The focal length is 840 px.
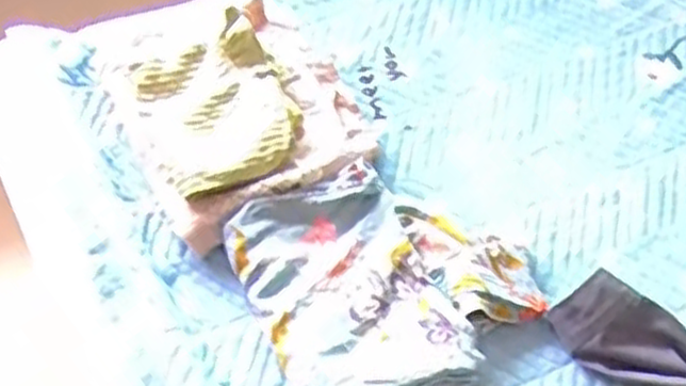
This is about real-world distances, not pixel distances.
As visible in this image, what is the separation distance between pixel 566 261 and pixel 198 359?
42.2 centimetres

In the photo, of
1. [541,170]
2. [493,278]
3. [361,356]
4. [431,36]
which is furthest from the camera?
[431,36]

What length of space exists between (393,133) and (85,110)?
369mm

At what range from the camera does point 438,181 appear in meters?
0.989

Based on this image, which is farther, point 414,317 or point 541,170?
point 541,170

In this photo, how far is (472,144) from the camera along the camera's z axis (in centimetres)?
102.0

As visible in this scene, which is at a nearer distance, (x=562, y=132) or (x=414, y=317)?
(x=414, y=317)

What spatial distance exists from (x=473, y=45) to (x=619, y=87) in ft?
0.651

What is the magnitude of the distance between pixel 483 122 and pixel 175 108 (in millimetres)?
374

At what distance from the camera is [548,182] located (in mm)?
992

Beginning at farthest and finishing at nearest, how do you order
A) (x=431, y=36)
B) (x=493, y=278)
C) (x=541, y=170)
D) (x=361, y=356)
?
(x=431, y=36) → (x=541, y=170) → (x=493, y=278) → (x=361, y=356)

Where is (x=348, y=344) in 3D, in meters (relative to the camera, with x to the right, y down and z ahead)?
(0.006, 0.152, 0.830)

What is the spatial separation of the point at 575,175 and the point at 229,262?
424 millimetres

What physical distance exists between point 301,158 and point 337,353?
0.754 feet

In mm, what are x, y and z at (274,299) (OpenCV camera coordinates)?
(-71, 110, 862)

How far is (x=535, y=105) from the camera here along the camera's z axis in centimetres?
106.3

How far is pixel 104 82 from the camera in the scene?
102.3 centimetres

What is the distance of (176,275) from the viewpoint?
0.895 meters

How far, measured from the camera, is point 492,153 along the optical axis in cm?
101.3

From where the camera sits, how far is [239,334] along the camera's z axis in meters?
0.854

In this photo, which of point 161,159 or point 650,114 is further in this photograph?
point 650,114

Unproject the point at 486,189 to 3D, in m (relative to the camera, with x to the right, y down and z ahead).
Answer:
(0.170, -0.004, 0.987)

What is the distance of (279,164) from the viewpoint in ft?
2.996
